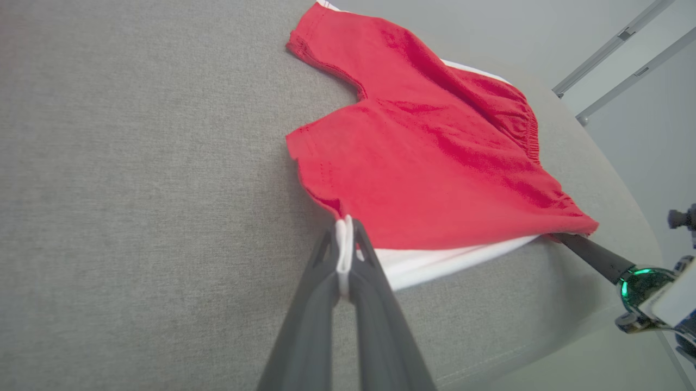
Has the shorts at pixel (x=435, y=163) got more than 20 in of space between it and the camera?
No.
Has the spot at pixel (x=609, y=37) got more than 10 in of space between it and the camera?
Yes.
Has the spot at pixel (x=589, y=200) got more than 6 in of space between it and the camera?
Yes.
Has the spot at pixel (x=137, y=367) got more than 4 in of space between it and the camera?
Yes.
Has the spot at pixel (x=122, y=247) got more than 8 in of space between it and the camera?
No.
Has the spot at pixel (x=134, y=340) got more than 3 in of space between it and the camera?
Yes.
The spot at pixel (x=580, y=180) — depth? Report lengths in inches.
The depth of the spot at pixel (x=580, y=180) is 15.6 in.
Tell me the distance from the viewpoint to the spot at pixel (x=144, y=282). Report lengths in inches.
The camera depth at the spot at pixel (x=144, y=282) is 5.6 in.
